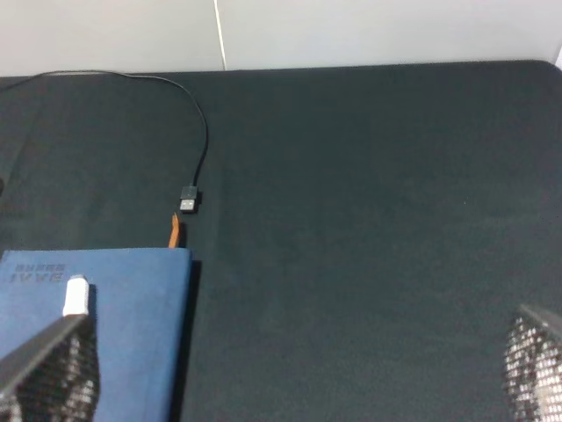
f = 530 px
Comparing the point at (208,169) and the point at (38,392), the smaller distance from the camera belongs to the point at (38,392).
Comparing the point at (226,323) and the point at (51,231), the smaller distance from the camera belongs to the point at (226,323).
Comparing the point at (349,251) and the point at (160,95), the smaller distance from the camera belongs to the point at (349,251).
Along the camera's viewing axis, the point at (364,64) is 638 millimeters out.
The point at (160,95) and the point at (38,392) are 548 millimeters apart.
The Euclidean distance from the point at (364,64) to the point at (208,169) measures 242 millimeters.
